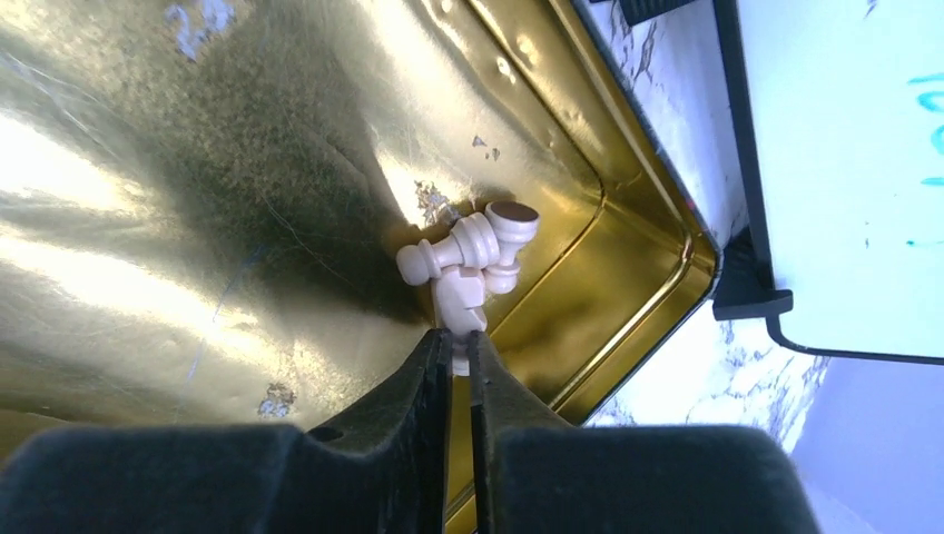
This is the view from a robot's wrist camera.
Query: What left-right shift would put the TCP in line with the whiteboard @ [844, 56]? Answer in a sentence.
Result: Seen from the wrist camera, the whiteboard is offset from the fingertips by 101 millimeters right.
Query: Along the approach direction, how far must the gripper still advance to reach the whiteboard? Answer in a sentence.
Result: For the fingertips to be even with the whiteboard, the arm must advance 40 millimeters.
